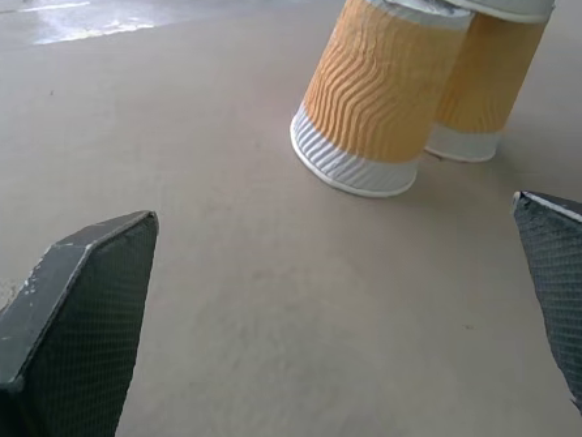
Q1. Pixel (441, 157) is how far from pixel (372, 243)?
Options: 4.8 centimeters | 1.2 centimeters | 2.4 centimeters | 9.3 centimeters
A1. 9.3 centimeters

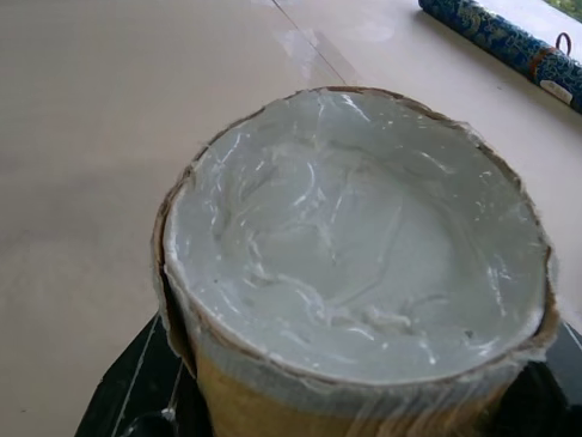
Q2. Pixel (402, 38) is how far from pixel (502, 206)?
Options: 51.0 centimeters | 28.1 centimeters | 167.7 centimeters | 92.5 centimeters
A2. 51.0 centimeters

